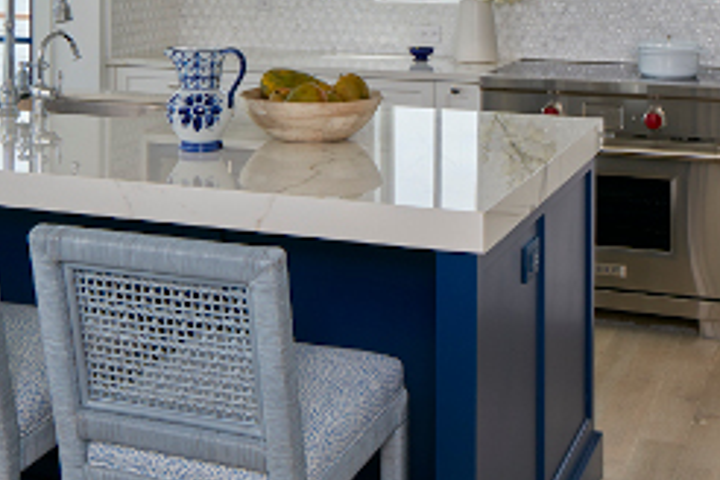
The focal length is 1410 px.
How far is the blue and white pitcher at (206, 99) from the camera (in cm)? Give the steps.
Edge pixels: (204, 48), (204, 153)
Real size ≈ 21.4 cm
Apparent size = 153 − 48 = 105 px
Distance = focal length × real size ÷ apparent size = 1410 × 21.4 ÷ 105 = 287.4 cm
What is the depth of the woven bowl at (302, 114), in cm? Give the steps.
Edge pixels: (240, 100), (380, 103)
Real size ≈ 28.9 cm
Apparent size = √((380 − 240)² + (103 − 100)²) = 140 px
Distance = focal length × real size ÷ apparent size = 1410 × 28.9 ÷ 140 = 291.1 cm
